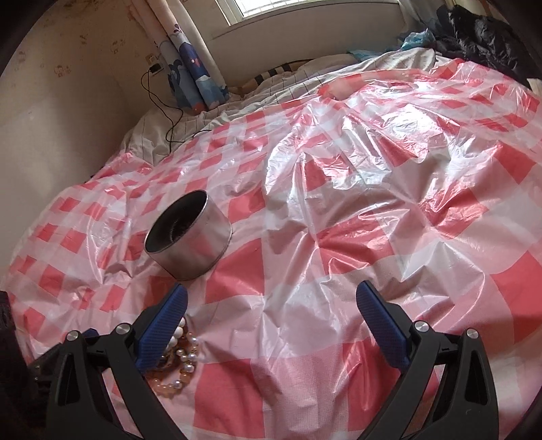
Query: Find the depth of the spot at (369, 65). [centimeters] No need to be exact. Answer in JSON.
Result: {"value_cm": 51}
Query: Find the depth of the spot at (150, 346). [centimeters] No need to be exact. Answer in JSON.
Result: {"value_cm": 6}
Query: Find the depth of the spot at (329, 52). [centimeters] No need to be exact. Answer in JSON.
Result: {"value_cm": 77}
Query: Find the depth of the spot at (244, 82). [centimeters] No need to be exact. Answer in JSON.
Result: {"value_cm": 88}
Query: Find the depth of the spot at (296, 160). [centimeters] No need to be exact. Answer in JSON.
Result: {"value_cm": 27}
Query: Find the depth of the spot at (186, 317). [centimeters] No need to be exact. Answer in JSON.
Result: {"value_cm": 17}
